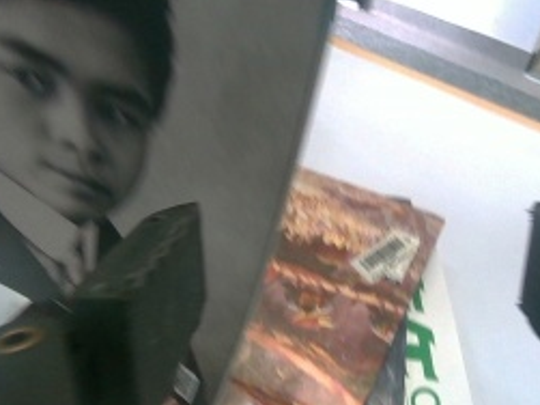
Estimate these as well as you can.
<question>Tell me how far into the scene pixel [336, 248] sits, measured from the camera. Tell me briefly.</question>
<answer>The z-distance from the camera to pixel [336, 248] is 286mm.</answer>
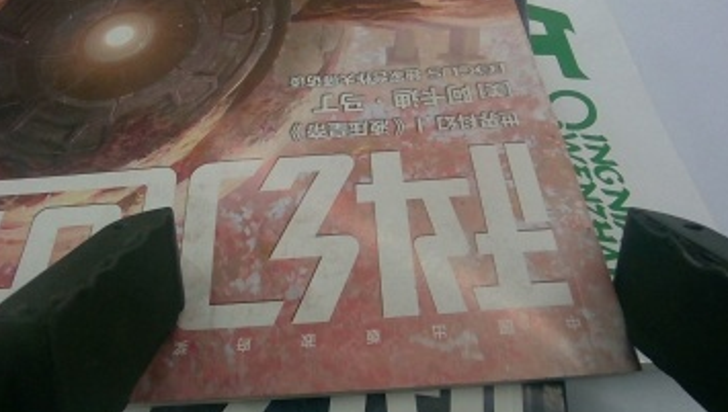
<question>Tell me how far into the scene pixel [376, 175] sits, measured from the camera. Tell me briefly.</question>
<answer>The z-distance from the camera to pixel [376, 175] is 107mm.</answer>
